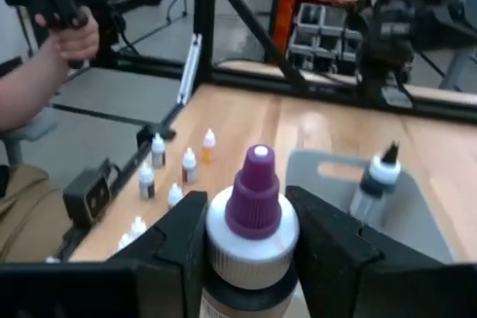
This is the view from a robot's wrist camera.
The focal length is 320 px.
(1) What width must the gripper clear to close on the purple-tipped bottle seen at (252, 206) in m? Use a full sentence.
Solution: To grasp the purple-tipped bottle seen at (252, 206), the gripper must open about 0.012 metres.
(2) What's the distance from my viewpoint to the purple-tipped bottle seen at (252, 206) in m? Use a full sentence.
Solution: Along the camera's viewing axis, the purple-tipped bottle seen at (252, 206) is 0.079 metres out.
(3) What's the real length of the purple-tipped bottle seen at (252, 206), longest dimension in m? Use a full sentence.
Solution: Physically, the purple-tipped bottle seen at (252, 206) is about 0.024 metres in length.
